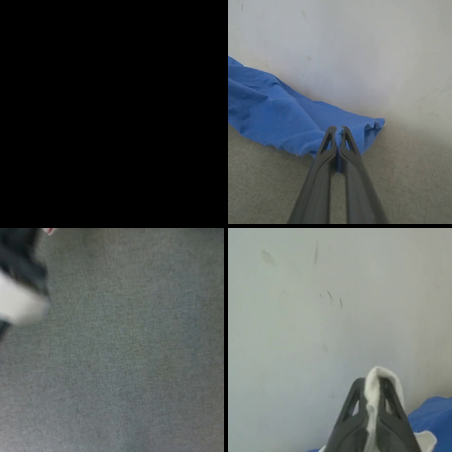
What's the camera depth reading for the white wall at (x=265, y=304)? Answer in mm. approximately 301mm
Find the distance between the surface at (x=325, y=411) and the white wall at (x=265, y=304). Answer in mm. approximately 190mm
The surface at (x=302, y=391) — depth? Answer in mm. approximately 357mm
